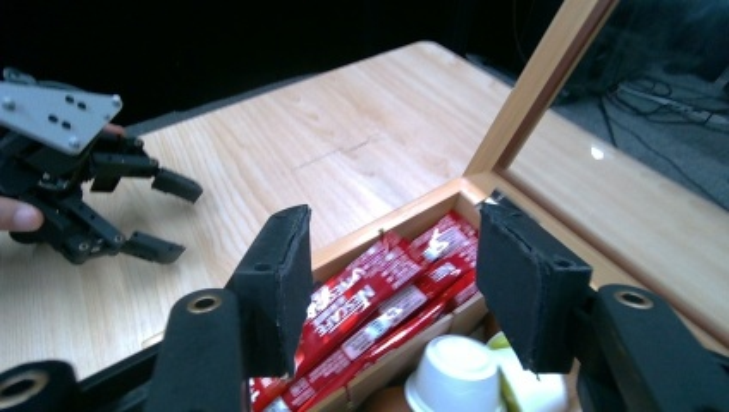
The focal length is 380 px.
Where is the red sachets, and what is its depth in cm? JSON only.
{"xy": [387, 301], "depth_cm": 21.6}
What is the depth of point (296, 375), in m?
0.203
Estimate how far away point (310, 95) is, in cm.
48.1
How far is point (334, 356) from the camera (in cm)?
20.9
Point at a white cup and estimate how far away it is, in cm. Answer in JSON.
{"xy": [456, 375], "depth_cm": 18.3}
